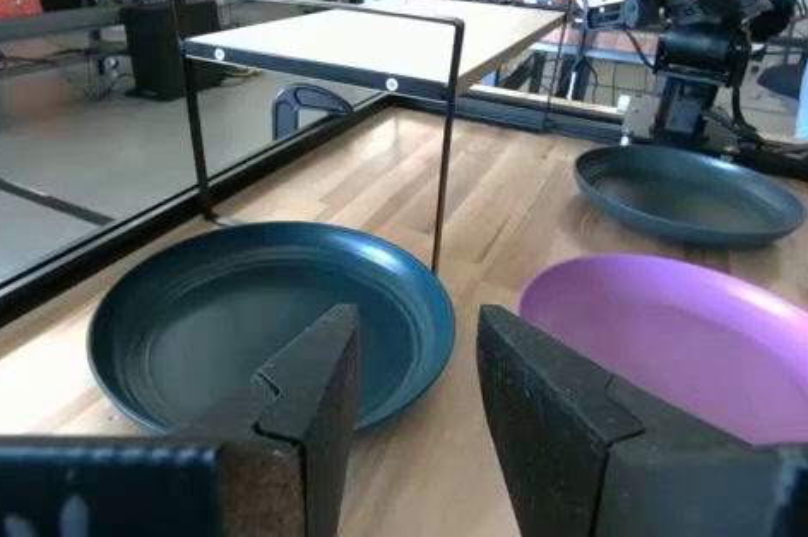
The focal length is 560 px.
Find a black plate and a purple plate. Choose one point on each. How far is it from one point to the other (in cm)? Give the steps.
Black plate: at (209, 306), depth ≈ 35.1 cm
Purple plate: at (701, 337), depth ≈ 35.4 cm
Difference across the image ≈ 31.5 cm
Depth difference = 35.4 - 35.1 = 0.3 cm
Straight-line distance = sqrt(difference across the image^2 + depth difference^2) = sqrt(31.5^2 + 0.3^2) = 31.5 cm
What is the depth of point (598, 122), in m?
0.711
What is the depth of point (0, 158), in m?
2.756
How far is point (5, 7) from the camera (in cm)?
317.2
